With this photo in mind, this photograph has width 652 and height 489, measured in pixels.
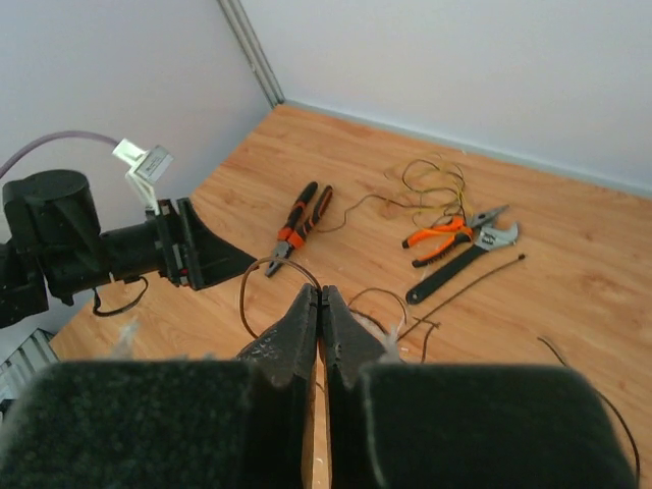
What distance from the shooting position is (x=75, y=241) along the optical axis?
1.231 ft

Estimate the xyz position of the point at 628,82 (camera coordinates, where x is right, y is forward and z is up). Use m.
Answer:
(0.359, 0.462, 0.188)

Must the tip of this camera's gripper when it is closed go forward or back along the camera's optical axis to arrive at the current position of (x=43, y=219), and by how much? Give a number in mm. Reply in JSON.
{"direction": "forward", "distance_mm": 206}

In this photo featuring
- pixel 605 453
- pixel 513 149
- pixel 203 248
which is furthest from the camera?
pixel 513 149

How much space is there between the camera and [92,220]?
1.245 feet

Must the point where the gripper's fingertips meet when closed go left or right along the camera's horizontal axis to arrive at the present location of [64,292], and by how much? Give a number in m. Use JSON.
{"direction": "left", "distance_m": 0.256}

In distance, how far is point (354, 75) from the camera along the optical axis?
0.758 metres

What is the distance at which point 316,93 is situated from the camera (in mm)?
882

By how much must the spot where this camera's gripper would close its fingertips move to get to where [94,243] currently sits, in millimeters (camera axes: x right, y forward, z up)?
(-218, 236, 17)

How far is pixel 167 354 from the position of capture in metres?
0.651

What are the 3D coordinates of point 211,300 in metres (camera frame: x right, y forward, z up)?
(-0.192, 0.681, -0.100)

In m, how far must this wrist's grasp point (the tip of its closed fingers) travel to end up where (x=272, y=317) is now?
0.491

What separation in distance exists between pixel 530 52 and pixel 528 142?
0.493ft

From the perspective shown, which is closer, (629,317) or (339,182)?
(629,317)

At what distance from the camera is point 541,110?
0.561m

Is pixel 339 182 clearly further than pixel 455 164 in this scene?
Yes

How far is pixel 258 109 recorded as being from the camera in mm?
971

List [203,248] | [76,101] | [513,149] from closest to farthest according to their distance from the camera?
[203,248] → [513,149] → [76,101]

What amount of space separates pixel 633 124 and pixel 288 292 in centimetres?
52.3

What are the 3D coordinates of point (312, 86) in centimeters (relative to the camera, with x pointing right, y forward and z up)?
(-2.4, 87.3, 34.4)

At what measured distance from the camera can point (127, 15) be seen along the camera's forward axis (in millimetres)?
695

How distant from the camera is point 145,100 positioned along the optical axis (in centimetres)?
76.7

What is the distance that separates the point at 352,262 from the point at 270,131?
42.8cm

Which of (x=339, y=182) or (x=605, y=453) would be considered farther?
(x=339, y=182)

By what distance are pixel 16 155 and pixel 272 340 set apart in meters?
0.760

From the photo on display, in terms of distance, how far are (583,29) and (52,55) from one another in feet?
2.511

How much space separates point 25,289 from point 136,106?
0.504 meters
